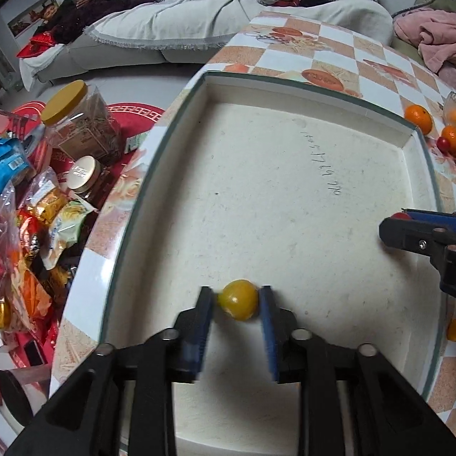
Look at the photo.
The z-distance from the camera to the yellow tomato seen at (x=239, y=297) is 0.112 m.
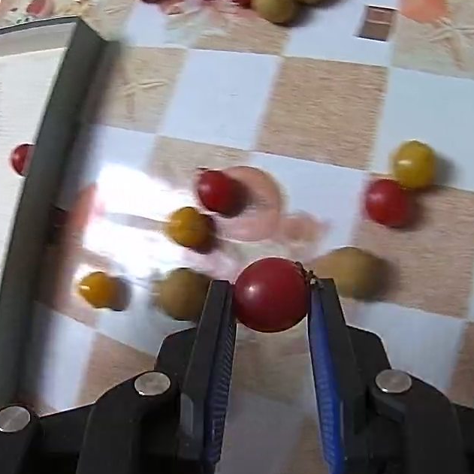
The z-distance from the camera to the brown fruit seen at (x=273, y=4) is 0.266 m.
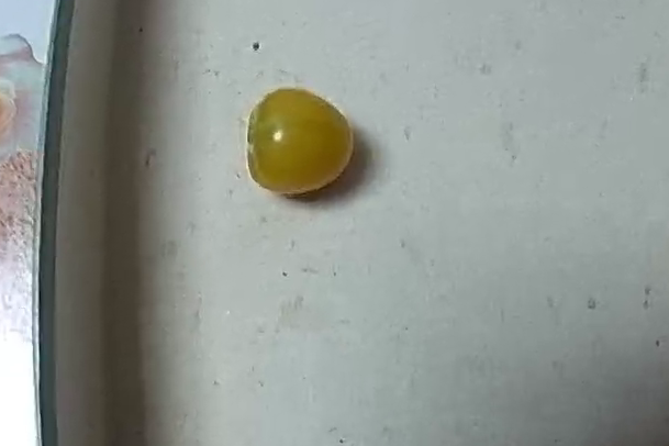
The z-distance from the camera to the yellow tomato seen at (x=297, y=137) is 0.130 m.
